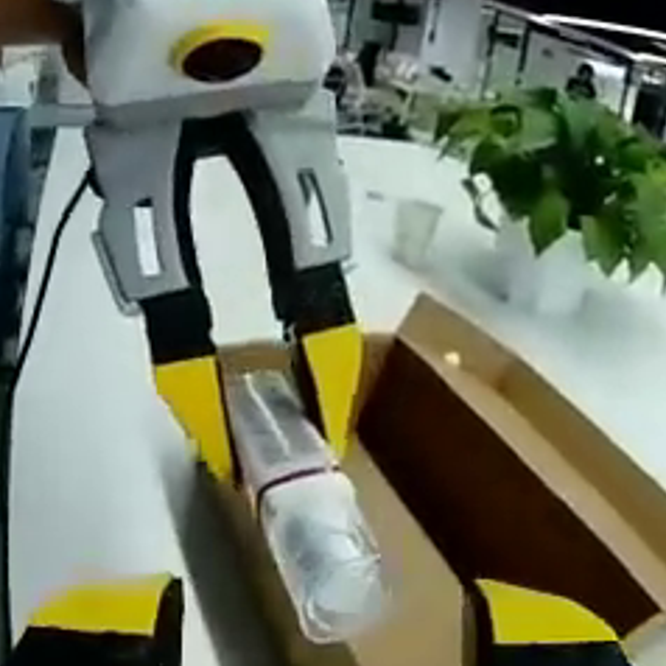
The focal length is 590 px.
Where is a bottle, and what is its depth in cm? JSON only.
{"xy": [320, 538], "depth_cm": 14.1}
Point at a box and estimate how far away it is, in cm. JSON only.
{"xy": [479, 471], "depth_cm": 35.8}
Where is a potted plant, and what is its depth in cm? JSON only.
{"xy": [575, 188], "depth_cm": 64.6}
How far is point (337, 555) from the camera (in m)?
0.14
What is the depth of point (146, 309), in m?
0.19
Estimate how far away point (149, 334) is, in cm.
18.6
